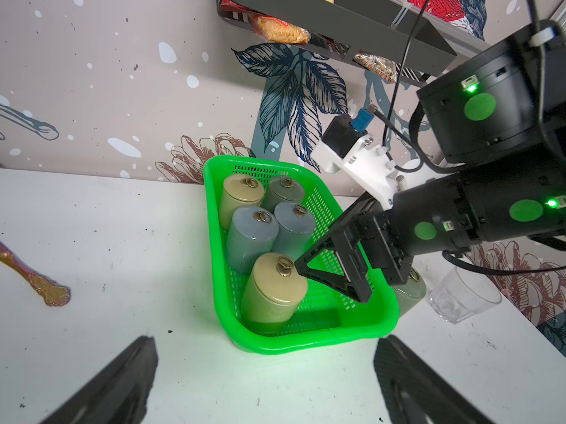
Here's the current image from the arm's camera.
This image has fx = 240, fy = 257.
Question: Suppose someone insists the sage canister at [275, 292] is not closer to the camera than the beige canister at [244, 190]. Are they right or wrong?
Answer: wrong

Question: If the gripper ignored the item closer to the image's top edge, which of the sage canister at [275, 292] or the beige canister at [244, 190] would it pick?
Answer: the sage canister

